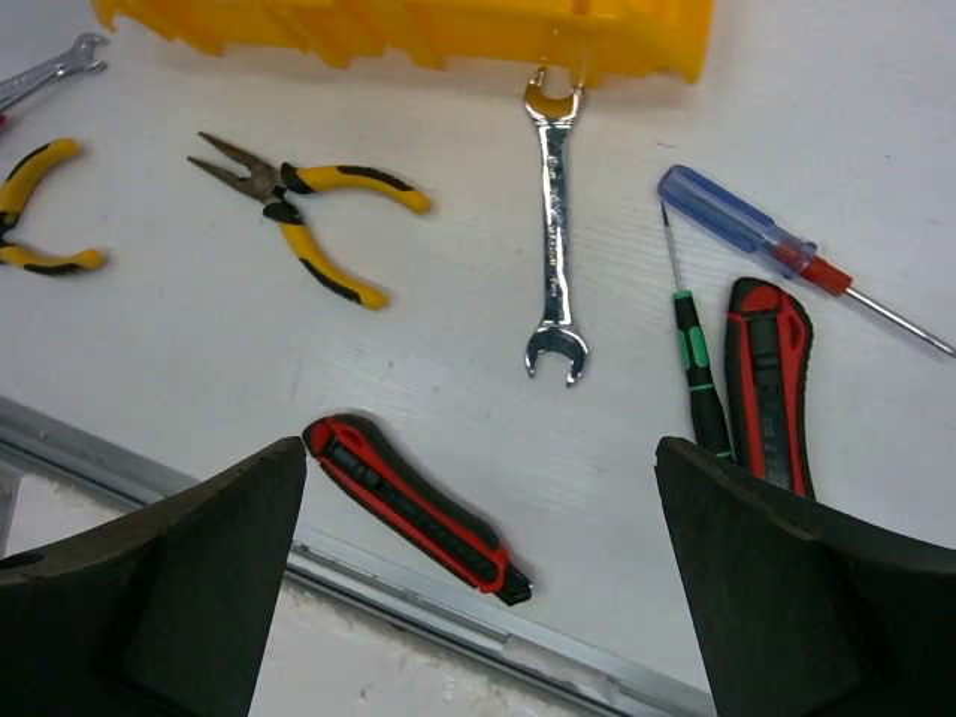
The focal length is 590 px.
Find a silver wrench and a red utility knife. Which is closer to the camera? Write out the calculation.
Silver wrench: pixel (78, 59), depth ≈ 38.7 cm
Red utility knife: pixel (347, 444), depth ≈ 33.7 cm
Compare the depths: 33.7 < 38.7
Closer to the camera: red utility knife
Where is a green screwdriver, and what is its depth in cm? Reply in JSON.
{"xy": [708, 418], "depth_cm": 29.2}
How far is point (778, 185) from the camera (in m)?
0.293
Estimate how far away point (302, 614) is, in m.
0.361
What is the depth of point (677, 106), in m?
0.303
